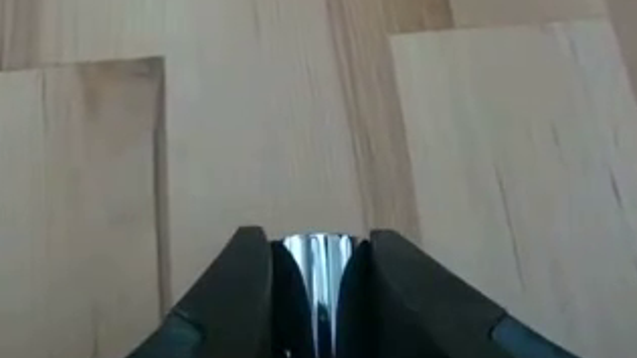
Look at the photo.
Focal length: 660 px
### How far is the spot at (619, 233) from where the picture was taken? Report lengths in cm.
Approx. 11.4cm

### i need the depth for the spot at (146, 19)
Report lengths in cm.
Approx. 12.1cm

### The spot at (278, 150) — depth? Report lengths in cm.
Approx. 11.5cm

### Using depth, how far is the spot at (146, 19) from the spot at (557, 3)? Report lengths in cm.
Approx. 7.8cm

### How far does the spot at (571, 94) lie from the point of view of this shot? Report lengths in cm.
Approx. 12.1cm

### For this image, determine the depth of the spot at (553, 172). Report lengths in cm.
Approx. 11.6cm

